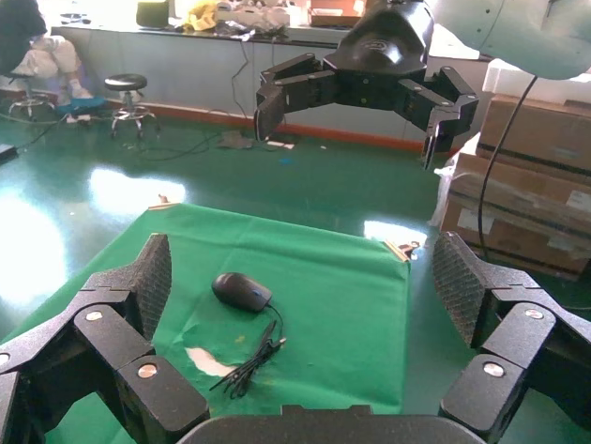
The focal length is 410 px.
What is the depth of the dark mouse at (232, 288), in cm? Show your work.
True size ≈ 9.9 cm
Edge pixels: (215, 279), (265, 305)
Size in the image = √((265 - 215)² + (305 - 279)²) = 56 px
Distance = focal length × true size / size in the image = 410 × 9.9 / 56 = 72.5 cm
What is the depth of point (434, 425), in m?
0.07
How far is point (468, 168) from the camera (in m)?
1.75
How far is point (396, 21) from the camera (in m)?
0.32
